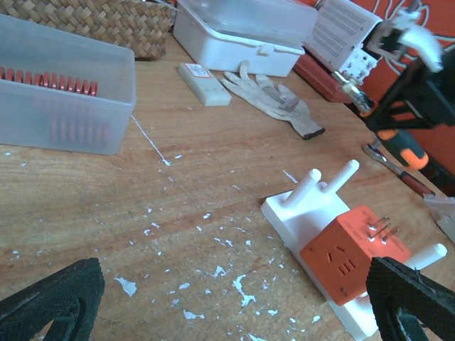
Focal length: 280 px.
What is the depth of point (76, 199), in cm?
23.6
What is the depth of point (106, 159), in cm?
28.0
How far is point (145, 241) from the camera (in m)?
0.23
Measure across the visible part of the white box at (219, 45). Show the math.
Real size ≈ 26.7 cm
Opposite edges: (174, 28), (289, 71)
Size in the image = √((289 - 174)² + (71 - 28)²) = 123 px
